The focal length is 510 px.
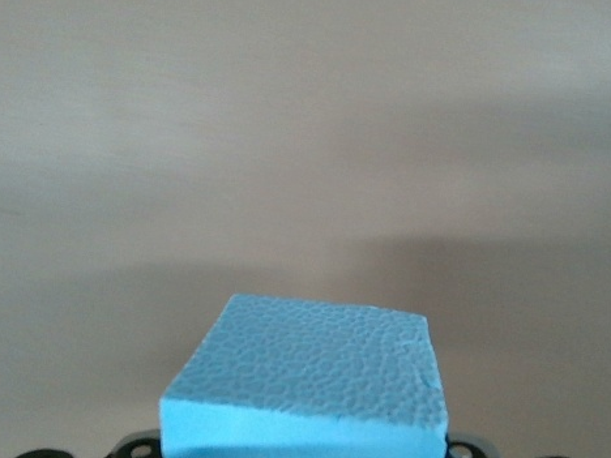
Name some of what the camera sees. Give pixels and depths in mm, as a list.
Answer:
- light blue block (304,372): 118 mm

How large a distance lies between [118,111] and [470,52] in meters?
0.170

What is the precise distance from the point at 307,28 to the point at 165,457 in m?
0.191

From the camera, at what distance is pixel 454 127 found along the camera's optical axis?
23.7 cm

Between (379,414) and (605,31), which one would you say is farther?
(605,31)

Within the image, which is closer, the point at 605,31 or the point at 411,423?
the point at 411,423

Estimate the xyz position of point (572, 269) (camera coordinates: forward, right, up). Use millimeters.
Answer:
(245, 135, -21)

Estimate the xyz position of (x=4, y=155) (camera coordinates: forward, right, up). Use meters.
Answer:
(0.259, -0.147, 0.036)

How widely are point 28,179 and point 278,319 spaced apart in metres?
0.183

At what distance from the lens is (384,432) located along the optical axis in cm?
10.3

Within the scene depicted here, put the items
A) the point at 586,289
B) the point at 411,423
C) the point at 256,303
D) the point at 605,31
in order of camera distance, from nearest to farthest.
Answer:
1. the point at 411,423
2. the point at 256,303
3. the point at 605,31
4. the point at 586,289

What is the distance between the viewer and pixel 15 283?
27.2 centimetres

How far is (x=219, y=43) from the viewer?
24.0cm

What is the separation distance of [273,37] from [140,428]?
216 mm

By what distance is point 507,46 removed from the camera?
0.228m

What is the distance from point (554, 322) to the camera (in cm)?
25.1

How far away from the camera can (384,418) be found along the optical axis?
0.104 meters

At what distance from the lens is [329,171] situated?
0.809 ft
